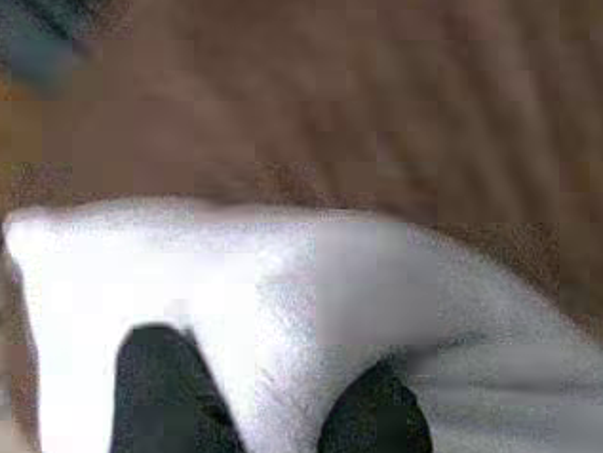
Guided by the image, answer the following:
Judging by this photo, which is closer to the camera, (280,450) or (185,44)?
(280,450)

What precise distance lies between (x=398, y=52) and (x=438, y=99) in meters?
0.04

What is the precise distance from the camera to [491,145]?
1.582ft

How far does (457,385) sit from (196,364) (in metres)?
0.05

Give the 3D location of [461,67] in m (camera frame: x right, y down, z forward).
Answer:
(0.089, -0.089, 0.466)

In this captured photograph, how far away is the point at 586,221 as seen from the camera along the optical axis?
19.19 inches

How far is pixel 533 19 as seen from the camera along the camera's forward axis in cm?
43.5

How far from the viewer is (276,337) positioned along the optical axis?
0.240ft

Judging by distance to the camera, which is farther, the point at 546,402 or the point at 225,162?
the point at 225,162

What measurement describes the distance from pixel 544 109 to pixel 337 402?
414 mm

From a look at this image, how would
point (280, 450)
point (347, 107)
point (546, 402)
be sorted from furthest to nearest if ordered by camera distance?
point (347, 107)
point (546, 402)
point (280, 450)

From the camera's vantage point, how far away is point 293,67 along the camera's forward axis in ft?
1.67

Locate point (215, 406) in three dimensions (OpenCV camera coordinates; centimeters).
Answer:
(-0.8, 1.6, 6.8)

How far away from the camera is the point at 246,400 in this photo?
69mm

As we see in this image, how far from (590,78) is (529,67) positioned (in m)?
0.03

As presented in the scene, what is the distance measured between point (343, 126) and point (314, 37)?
5.9 centimetres

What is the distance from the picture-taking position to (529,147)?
0.47m

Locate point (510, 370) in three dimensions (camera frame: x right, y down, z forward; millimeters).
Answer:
(29, 21, 113)

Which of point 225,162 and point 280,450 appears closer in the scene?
point 280,450

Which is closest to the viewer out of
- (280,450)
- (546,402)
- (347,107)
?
(280,450)

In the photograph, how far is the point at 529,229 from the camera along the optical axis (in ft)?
1.67

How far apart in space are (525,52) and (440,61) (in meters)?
0.05

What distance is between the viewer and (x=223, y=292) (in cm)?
8.0
